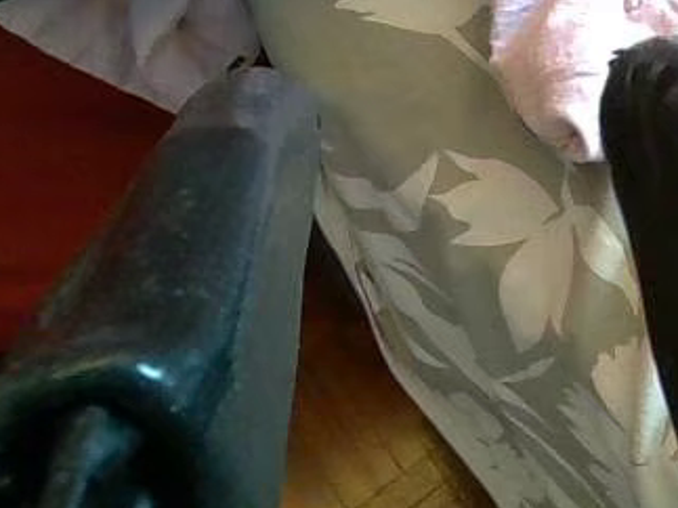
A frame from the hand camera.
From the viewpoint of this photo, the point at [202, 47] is 16in away.
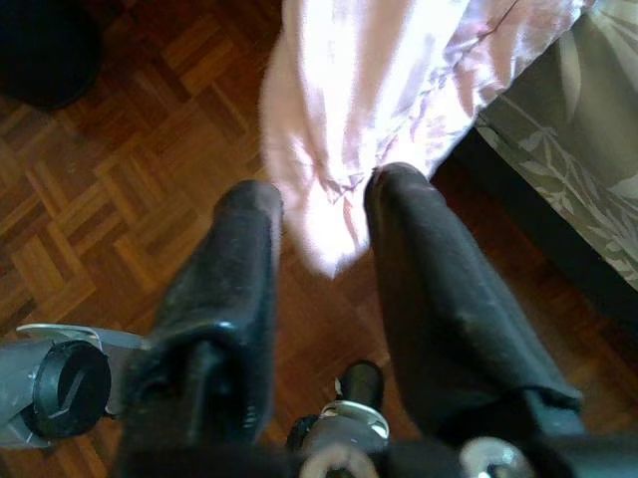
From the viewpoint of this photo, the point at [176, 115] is 32in away.
